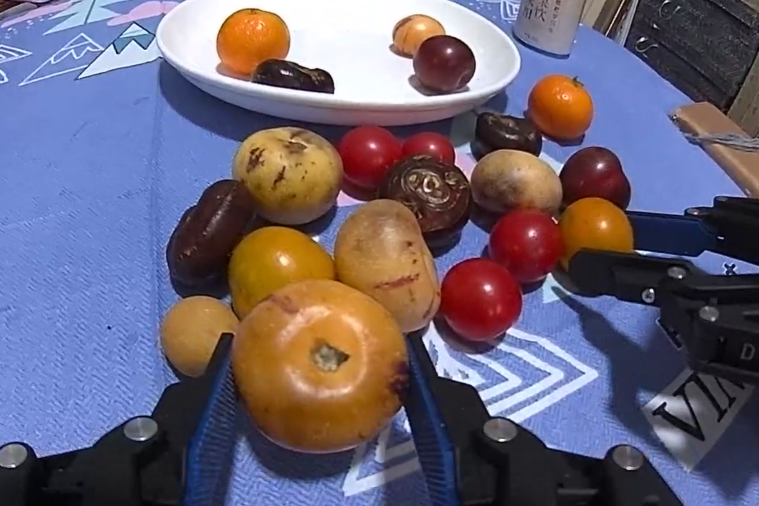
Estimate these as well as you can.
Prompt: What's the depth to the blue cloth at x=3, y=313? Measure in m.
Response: The camera is 0.150 m from the blue cloth at x=3, y=313.

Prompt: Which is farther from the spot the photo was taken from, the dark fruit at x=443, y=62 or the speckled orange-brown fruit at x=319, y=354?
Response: Probably the dark fruit.

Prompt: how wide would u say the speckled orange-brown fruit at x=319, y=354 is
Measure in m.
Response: Approximately 0.042 m.

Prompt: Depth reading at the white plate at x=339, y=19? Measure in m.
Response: Maybe 0.355 m.

